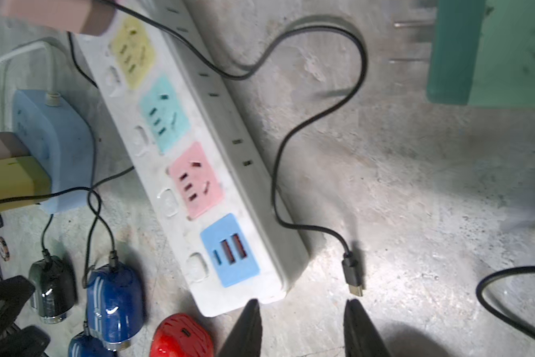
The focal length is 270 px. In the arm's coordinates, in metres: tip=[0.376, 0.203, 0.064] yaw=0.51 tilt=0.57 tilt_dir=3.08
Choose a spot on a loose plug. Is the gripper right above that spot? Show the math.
Loose plug: at (352, 278)
Spot straight below the gripper: (352, 243)
Error right in the image ≈ 0.002 m
Error up in the image ≈ -0.016 m
Image right, in the arm's axes = (cos(yaw), sin(yaw)) = (cos(0.51), sin(0.51)) = (0.873, 0.488)
Image up, in the arm's axes = (-sin(yaw), cos(yaw)) = (-0.488, 0.873)
Move = error right * image right + error up * image up = 0.002 * (0.873, 0.488) + (-0.016) * (-0.488, 0.873) = (0.010, -0.013) m
Target = tip + move = (0.376, 0.203) + (0.010, -0.013) = (0.386, 0.190) m
Distance to move = sqrt(0.010^2 + (-0.013)^2) = 0.016 m
Lined up (within 0.02 m)? 0.016 < 0.02, so yes
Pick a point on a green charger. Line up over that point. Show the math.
Green charger: at (527, 31)
Spot straight below the gripper: (352, 243)
Error right in the image ≈ 0.060 m
Error up in the image ≈ 0.088 m
Image right, in the arm's axes = (cos(yaw), sin(yaw)) = (cos(0.51), sin(0.51)) = (0.873, 0.488)
Image up, in the arm's axes = (-sin(yaw), cos(yaw)) = (-0.488, 0.873)
Move = error right * image right + error up * image up = 0.060 * (0.873, 0.488) + 0.088 * (-0.488, 0.873) = (0.009, 0.106) m
Target = tip + move = (0.376, 0.203) + (0.009, 0.106) = (0.385, 0.309) m
Distance to move = sqrt(0.009^2 + 0.106^2) = 0.106 m
Lined up before the move (within 0.02 m)? 0.106 >= 0.02, so no
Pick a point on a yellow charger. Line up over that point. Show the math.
Yellow charger: at (5, 179)
Spot straight below the gripper: (352, 243)
Error right in the image ≈ -0.286 m
Error up in the image ≈ 0.012 m
Image right, in the arm's axes = (cos(yaw), sin(yaw)) = (cos(0.51), sin(0.51)) = (0.873, 0.488)
Image up, in the arm's axes = (-sin(yaw), cos(yaw)) = (-0.488, 0.873)
Move = error right * image right + error up * image up = -0.286 * (0.873, 0.488) + 0.012 * (-0.488, 0.873) = (-0.256, -0.129) m
Target = tip + move = (0.376, 0.203) + (-0.256, -0.129) = (0.120, 0.074) m
Distance to move = sqrt((-0.256)^2 + (-0.129)^2) = 0.287 m
Lined up before the move (within 0.02 m)? 0.287 >= 0.02, so no
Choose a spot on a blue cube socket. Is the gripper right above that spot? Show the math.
Blue cube socket: at (52, 148)
Spot straight below the gripper: (352, 243)
Error right in the image ≈ -0.267 m
Error up in the image ≈ 0.036 m
Image right, in the arm's axes = (cos(yaw), sin(yaw)) = (cos(0.51), sin(0.51)) = (0.873, 0.488)
Image up, in the arm's axes = (-sin(yaw), cos(yaw)) = (-0.488, 0.873)
Move = error right * image right + error up * image up = -0.267 * (0.873, 0.488) + 0.036 * (-0.488, 0.873) = (-0.251, -0.099) m
Target = tip + move = (0.376, 0.203) + (-0.251, -0.099) = (0.125, 0.104) m
Distance to move = sqrt((-0.251)^2 + (-0.099)^2) = 0.270 m
Lined up (within 0.02 m)? 0.270 >= 0.02, so no
